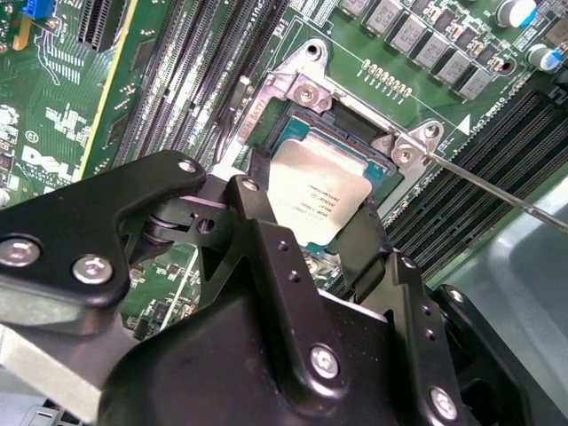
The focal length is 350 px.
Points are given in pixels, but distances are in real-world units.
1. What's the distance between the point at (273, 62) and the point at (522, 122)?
0.098 metres
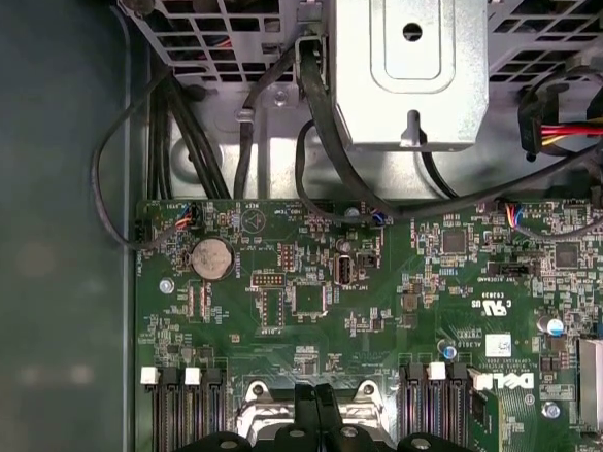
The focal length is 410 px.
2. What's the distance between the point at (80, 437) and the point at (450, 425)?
0.166 metres
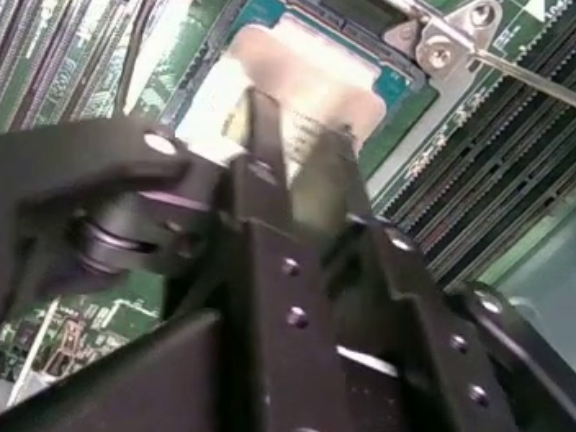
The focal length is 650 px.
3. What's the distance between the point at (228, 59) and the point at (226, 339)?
0.090 metres
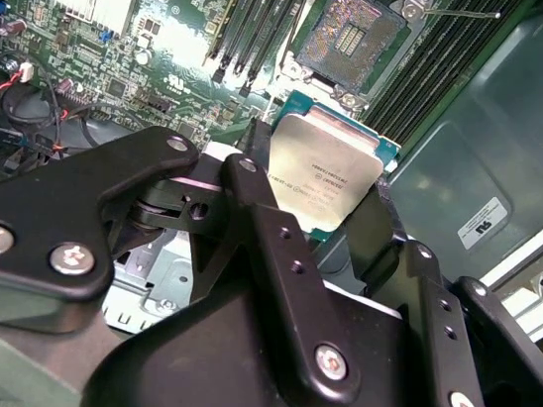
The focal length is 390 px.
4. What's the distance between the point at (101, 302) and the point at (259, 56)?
0.238 metres
